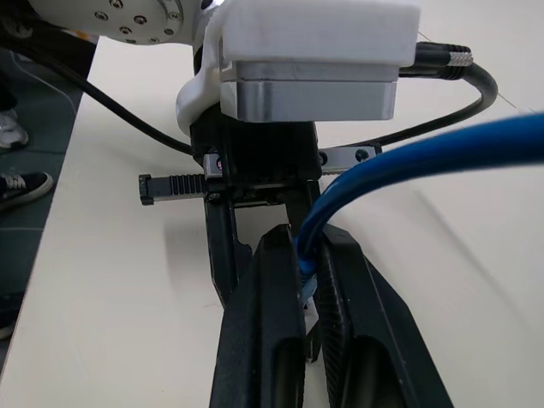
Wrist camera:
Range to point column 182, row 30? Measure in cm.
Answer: 16
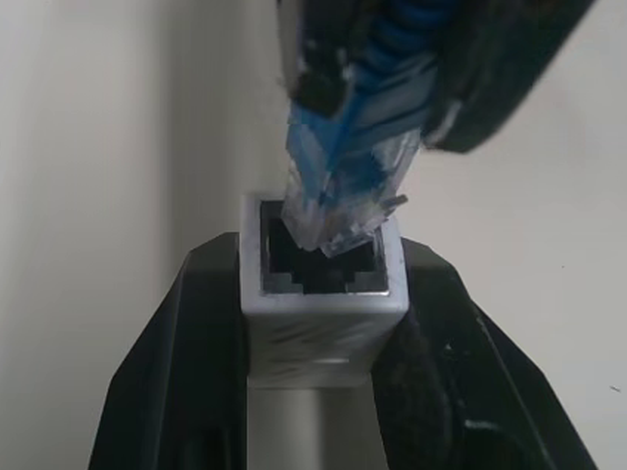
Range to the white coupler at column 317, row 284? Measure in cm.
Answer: 7
